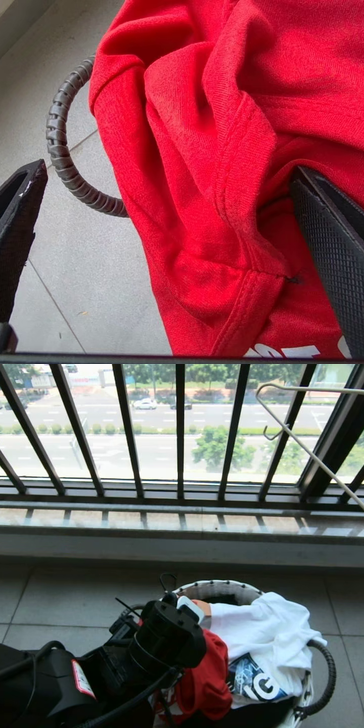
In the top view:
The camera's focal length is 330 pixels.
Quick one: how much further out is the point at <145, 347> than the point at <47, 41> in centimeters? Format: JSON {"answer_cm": 11.4}
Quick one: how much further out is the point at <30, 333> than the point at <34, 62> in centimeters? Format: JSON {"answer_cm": 17.9}
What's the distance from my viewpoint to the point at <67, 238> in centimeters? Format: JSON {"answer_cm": 71.1}
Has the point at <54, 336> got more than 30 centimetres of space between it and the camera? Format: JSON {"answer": true}
